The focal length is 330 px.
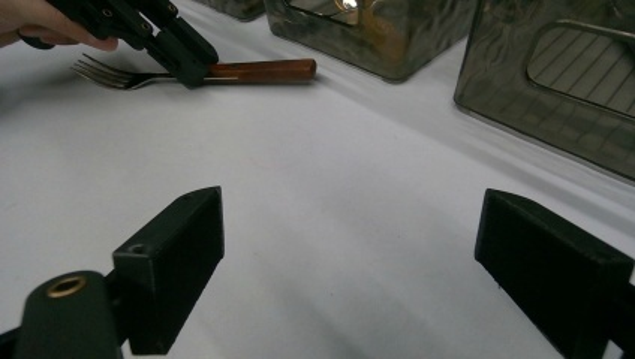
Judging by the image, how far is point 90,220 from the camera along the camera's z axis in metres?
0.179

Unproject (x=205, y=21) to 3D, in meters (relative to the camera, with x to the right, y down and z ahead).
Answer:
(-0.116, -0.165, 0.338)

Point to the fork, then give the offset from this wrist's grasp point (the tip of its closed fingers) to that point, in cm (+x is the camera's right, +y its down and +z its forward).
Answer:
[262, 72], offset (-4.9, -8.5, 12.6)

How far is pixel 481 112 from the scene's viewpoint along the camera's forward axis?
0.192 metres

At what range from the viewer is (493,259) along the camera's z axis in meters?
0.090

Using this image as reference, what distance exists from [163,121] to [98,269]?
0.368 ft

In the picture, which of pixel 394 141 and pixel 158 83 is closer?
pixel 394 141

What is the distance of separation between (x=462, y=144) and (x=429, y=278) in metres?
0.086

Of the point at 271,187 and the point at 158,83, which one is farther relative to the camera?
the point at 158,83

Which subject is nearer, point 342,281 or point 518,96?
point 342,281

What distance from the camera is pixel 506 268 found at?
0.085 meters

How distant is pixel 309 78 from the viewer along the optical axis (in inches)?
9.19

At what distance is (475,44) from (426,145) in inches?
2.31

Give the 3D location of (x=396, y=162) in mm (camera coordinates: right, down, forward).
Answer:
(44, -10, 181)

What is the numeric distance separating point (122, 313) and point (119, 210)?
139mm

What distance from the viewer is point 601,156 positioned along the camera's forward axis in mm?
159

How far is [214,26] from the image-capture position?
32.8cm

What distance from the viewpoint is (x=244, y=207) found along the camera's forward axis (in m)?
0.172
